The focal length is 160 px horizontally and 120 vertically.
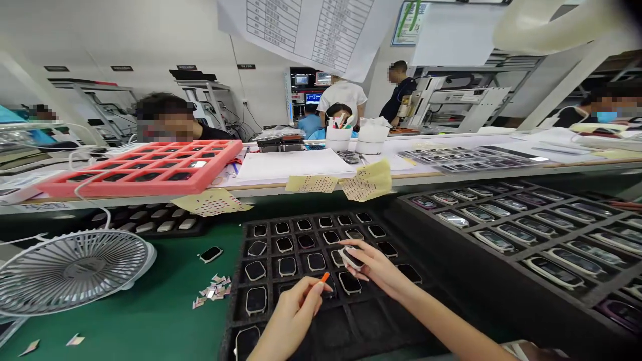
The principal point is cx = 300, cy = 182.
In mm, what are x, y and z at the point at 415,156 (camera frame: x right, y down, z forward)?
(371, -109, 514)

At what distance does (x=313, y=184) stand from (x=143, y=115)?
3.145 feet

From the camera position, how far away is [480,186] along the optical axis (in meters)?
0.474

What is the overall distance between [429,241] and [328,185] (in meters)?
0.289

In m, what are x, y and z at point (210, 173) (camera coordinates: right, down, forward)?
(-0.219, -0.027, 0.388)

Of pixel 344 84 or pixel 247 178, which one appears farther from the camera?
pixel 344 84

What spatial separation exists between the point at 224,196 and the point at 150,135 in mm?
769

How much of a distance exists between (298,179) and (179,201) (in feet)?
0.960

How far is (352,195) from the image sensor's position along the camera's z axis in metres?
0.443

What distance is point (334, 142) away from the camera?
0.582 m

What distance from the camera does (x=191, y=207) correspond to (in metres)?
0.403

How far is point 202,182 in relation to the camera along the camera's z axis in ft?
1.142

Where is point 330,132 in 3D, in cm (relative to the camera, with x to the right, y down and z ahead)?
(10.8, -23.5, 56.8)

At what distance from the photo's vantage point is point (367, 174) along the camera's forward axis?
1.210 ft

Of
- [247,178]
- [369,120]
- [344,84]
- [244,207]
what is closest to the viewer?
[247,178]

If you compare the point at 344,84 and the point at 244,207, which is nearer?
the point at 244,207

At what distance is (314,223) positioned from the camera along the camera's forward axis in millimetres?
504

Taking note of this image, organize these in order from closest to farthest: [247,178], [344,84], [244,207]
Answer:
[247,178] → [244,207] → [344,84]

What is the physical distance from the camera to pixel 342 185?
405 mm

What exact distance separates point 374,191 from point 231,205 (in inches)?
15.30

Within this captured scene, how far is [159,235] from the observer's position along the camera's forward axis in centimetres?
49.5

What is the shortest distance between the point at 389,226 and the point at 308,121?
2.325m
